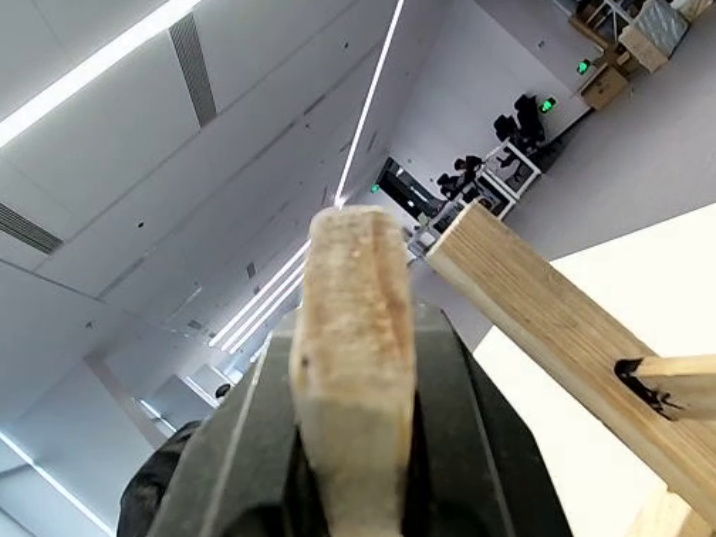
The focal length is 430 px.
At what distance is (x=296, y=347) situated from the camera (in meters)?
0.060

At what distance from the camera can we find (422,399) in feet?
0.212

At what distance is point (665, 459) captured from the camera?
0.137 meters

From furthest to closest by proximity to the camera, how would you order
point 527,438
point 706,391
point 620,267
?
point 620,267 → point 706,391 → point 527,438

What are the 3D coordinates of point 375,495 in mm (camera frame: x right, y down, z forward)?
(3, 34, 64)

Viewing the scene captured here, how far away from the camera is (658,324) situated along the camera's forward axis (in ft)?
1.379

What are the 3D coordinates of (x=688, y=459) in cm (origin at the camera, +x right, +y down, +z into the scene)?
(10.4, 6.0, 13.5)

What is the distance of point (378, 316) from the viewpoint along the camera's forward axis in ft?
0.203

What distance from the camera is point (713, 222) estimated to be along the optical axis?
1.513ft

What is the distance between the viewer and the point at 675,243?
49.3cm

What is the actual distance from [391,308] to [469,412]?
19 mm

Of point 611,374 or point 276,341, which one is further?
point 611,374

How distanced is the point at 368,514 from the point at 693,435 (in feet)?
0.415

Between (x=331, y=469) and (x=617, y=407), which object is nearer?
(x=331, y=469)

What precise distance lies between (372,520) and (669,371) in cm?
10.4

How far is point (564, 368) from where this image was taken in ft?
0.467

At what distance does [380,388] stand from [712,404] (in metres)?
0.114

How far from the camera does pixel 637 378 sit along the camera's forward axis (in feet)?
0.440

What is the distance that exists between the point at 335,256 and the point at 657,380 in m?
0.114

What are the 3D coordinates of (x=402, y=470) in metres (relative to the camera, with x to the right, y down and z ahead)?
(0.006, 0.029, 0.062)

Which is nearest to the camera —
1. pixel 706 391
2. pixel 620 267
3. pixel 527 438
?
pixel 527 438

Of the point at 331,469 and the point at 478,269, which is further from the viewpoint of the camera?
the point at 478,269

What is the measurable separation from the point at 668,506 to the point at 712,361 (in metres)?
0.202
